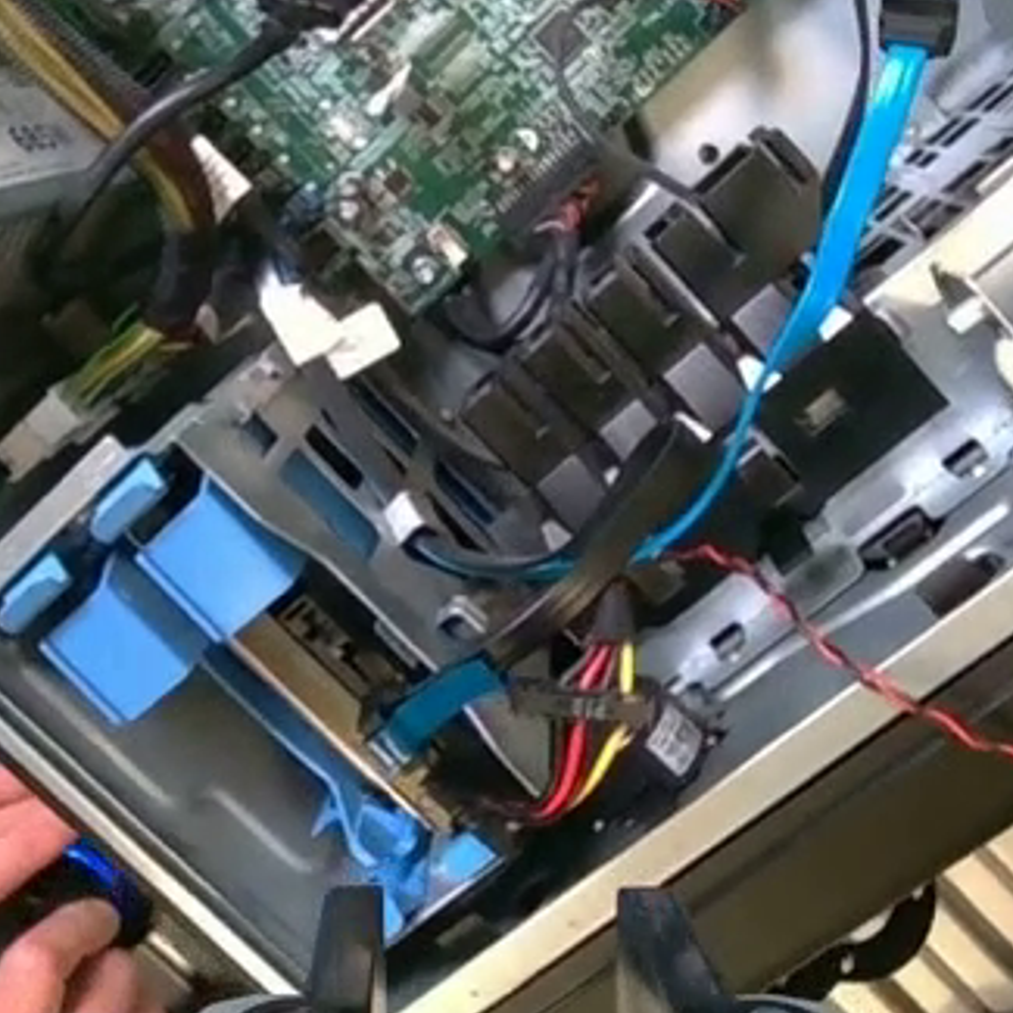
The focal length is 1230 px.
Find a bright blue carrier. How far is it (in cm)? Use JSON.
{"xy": [197, 587], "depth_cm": 25.2}
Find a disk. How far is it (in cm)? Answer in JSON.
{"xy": [325, 662], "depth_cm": 25.9}
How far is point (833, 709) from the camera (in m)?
0.23
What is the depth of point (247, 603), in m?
0.25
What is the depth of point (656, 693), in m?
0.28
